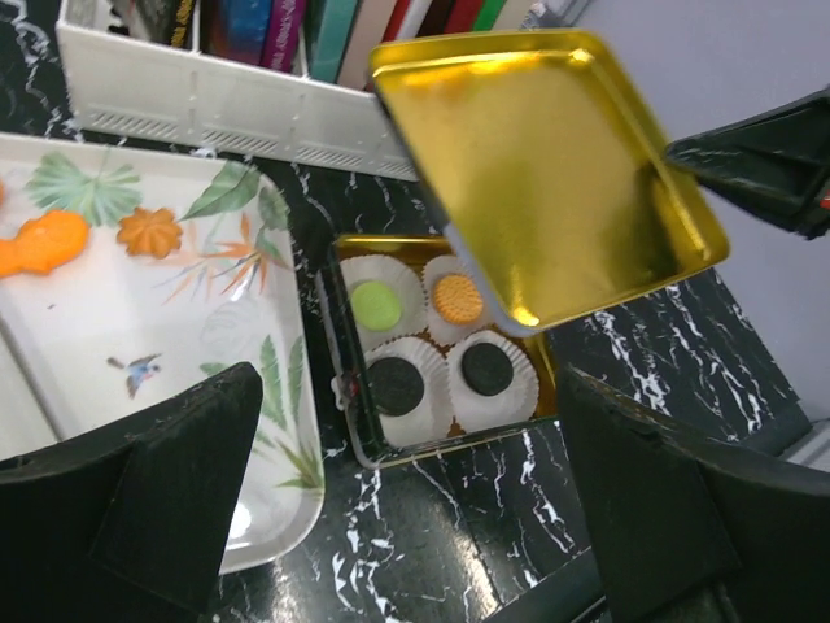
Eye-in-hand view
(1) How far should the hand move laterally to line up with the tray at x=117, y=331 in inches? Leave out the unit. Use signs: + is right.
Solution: -7.8
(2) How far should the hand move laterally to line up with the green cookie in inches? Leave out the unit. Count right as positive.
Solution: -1.3
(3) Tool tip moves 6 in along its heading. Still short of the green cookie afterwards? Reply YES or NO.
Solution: YES
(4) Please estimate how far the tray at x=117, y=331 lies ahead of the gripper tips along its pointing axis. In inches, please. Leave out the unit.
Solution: 4.9
